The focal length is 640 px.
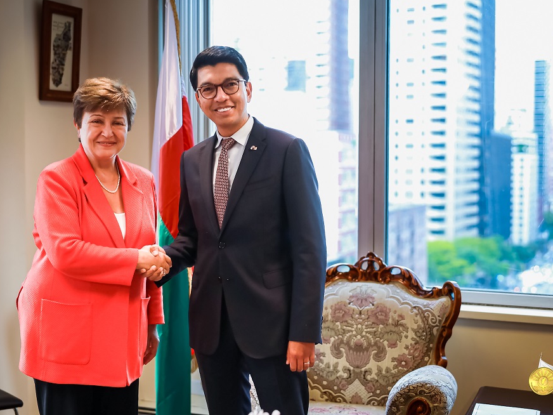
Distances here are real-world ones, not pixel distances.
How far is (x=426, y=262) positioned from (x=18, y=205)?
2108mm

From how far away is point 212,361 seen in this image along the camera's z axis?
6.53 feet

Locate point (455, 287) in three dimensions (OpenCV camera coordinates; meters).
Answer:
(0.79, 0.35, 2.82)

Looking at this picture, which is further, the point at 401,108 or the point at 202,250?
the point at 401,108

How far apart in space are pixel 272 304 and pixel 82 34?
240cm

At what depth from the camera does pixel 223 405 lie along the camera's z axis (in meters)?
2.02

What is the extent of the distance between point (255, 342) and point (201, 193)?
0.49m

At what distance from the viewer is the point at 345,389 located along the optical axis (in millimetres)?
2825

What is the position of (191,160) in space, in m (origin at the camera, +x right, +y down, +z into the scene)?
(-0.28, -0.15, 2.10)

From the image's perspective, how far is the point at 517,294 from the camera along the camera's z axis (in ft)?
9.99

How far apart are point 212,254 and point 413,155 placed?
156cm

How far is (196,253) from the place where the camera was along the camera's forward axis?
7.02 feet

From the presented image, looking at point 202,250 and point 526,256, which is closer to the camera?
point 202,250

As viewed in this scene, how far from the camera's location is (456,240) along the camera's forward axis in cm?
316

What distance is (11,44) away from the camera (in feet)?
10.7

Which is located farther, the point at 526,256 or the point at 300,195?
the point at 526,256

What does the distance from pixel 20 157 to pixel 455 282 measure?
88.4 inches

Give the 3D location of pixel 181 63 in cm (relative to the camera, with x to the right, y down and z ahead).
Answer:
(-49, -74, 325)

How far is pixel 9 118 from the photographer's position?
3.27 meters

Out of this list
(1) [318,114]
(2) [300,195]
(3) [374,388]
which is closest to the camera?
(2) [300,195]

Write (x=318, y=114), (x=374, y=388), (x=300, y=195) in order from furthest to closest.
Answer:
(x=318, y=114)
(x=374, y=388)
(x=300, y=195)

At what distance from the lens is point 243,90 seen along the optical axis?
2020mm

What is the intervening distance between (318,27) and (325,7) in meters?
0.11
